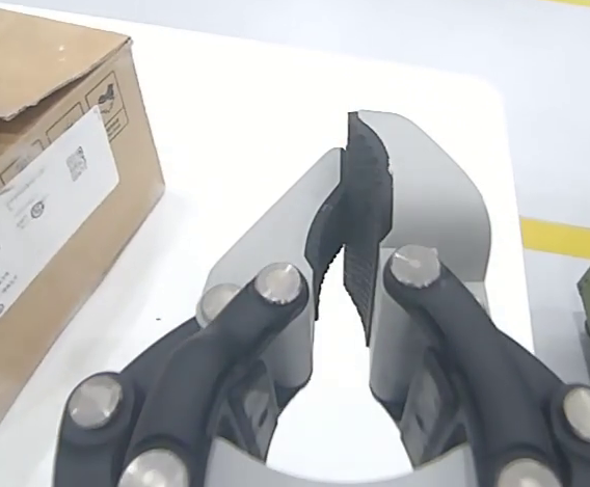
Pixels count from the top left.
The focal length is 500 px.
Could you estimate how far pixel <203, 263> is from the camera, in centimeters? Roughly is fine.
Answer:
45 centimetres.
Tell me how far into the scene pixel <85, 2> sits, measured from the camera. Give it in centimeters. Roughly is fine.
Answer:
185 centimetres.
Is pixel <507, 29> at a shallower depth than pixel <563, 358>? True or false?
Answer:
False.
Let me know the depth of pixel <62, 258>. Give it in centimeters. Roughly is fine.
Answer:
38 centimetres.
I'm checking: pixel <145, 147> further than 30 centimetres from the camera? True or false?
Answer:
True.
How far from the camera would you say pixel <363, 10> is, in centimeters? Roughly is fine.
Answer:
191 centimetres.
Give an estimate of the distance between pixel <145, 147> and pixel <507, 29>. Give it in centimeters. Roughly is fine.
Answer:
192 centimetres.
